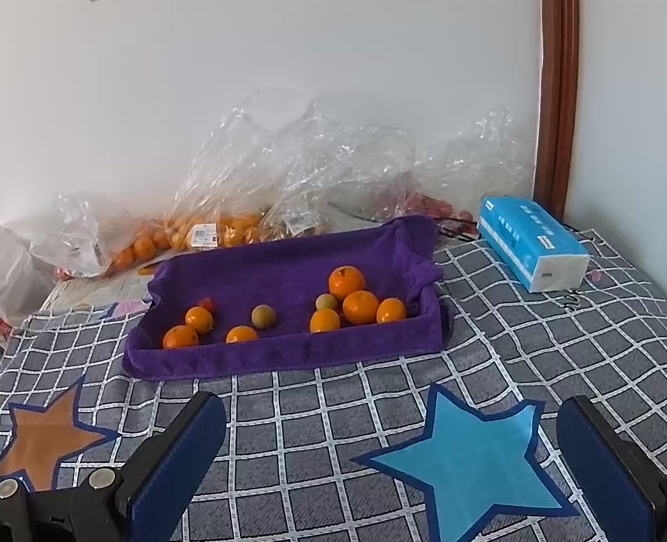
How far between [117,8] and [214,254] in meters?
0.484

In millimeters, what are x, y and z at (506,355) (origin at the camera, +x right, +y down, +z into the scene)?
(168, 83, 353)

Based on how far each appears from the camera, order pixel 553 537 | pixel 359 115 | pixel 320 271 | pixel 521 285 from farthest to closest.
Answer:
pixel 359 115 > pixel 320 271 > pixel 521 285 > pixel 553 537

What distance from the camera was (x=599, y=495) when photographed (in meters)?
0.067

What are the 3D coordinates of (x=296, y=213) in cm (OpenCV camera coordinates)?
(-5.6, -8.6, 58.6)

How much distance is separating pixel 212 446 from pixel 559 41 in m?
0.780

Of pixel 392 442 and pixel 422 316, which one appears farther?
pixel 422 316

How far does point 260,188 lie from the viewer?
2.038 feet

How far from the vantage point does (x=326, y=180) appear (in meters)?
0.563

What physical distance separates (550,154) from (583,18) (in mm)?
284

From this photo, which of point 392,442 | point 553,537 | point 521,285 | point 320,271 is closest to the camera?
point 553,537

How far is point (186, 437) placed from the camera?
0.087m

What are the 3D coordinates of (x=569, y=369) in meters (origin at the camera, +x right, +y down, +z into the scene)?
(0.225, 0.095, 0.323)

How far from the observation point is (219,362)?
37.4 cm

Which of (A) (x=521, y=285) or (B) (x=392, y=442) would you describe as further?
(A) (x=521, y=285)

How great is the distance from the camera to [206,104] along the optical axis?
0.607 metres

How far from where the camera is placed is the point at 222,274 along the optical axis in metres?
0.536

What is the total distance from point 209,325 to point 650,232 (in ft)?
2.084

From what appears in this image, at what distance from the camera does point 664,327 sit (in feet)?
1.157

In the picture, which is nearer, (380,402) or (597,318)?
(380,402)

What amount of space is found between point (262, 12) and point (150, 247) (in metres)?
0.430

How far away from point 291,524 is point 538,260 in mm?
367

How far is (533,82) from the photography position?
620mm
